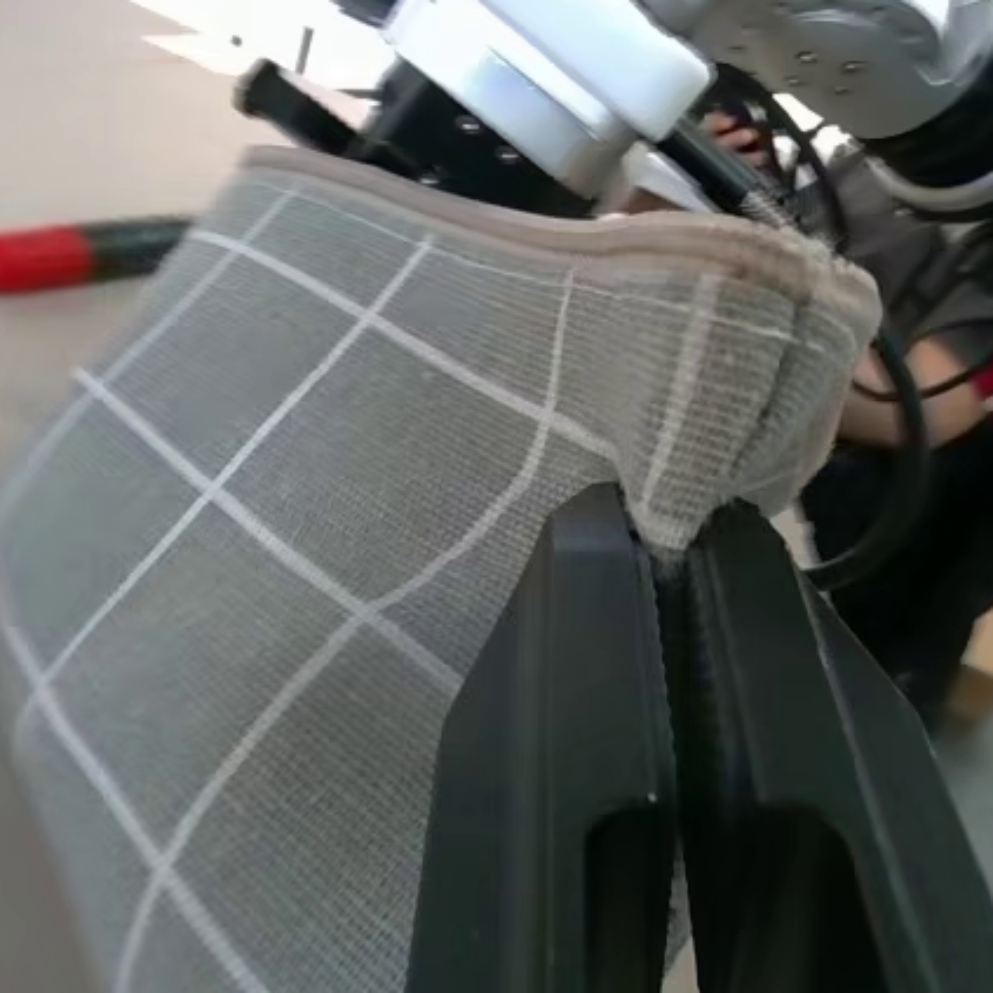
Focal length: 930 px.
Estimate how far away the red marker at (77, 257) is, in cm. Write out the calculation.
True span ≈ 2.1 cm
Edges: (74, 223), (81, 286)
Span in pixels = √((81 − 74)² + (286 − 223)²) = 63 px
Distance = focal length × true span / span in pixels = 930 × 2.1 / 63 = 31.0 cm
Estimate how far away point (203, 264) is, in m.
0.173
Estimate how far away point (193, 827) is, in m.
0.112
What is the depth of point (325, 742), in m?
0.110
